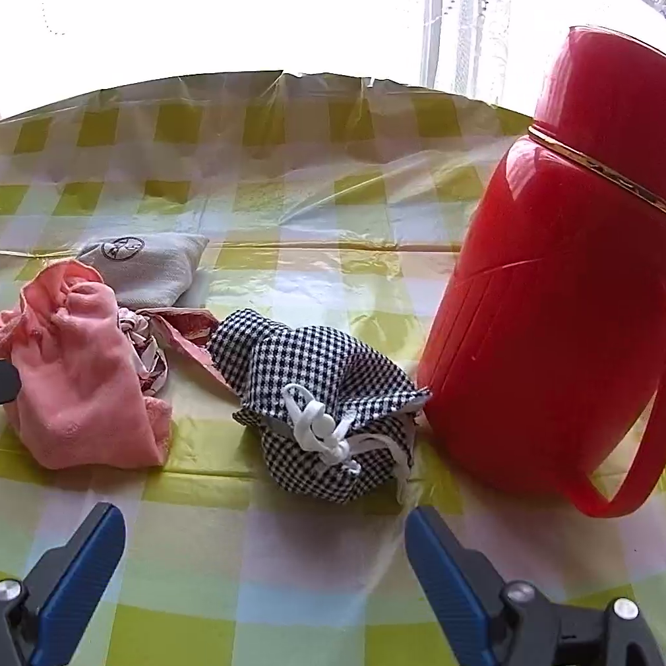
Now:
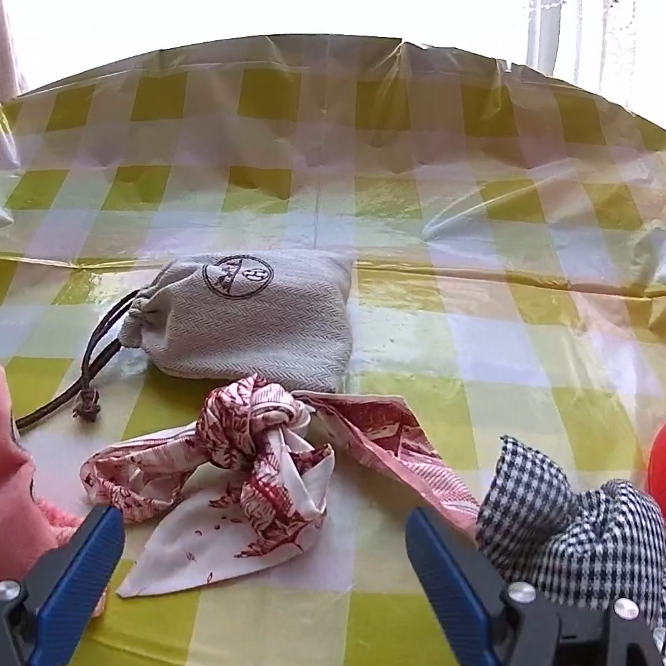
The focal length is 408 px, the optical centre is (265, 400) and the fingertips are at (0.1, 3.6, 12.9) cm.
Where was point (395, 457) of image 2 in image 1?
[203, 346]
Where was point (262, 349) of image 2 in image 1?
[131, 290]
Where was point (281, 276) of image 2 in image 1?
[148, 246]
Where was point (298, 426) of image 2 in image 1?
[138, 330]
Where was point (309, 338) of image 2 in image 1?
[159, 281]
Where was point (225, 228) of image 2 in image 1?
[136, 225]
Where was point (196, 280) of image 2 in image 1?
[96, 252]
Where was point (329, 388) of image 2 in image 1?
[163, 306]
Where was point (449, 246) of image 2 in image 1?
[298, 226]
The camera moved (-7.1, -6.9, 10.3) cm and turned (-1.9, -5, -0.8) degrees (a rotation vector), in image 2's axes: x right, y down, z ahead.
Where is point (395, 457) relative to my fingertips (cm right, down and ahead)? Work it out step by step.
In image 1: (203, 346)
Lens distortion: small
Without the rotation = (203, 346) rotated by (1.9, 5, 0.8) degrees = (240, 332)
Shift in x = 240 - 395 = -155 px
Pixels from centre = 240 - 265 = -25 px
Depth = (focal length × move right - pixels from centre × move ahead) / shift = (408 × (-7.1) - (-25) × 10.3) / (-155) = (-2896.8 - (-257.5)) / (-155) = -2639.3 / (-155) = 17.0 cm
Right of the camera ≈ 5.7 cm
Down from the camera ≈ 2.5 cm
From the fingertips = (right, down, depth) - fingertips = (5.7, 2.5, 17.0) - (0.1, 3.6, 12.9) = (5.6, -1.1, 4.1) cm
Between the fingers? no
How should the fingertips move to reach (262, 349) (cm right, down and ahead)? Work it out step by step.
In image 1: (131, 290)
Lens distortion: too large to triangulate
Depth ≈ 18.4 cm
Right of the camera = (x - centre x) × depth / focal length = (262 - 265) × 18.4 / 408 = -0.1 cm
Down from the camera = (y - centre y) × depth / focal length = (349 - 400) × 18.4 / 408 = -2.3 cm
From the fingertips = (right, down, depth) - fingertips = (-0.1, -2.3, 18.4) - (0.1, 3.6, 12.9) = (-0.2, -5.9, 5.5) cm
Between the fingers? no
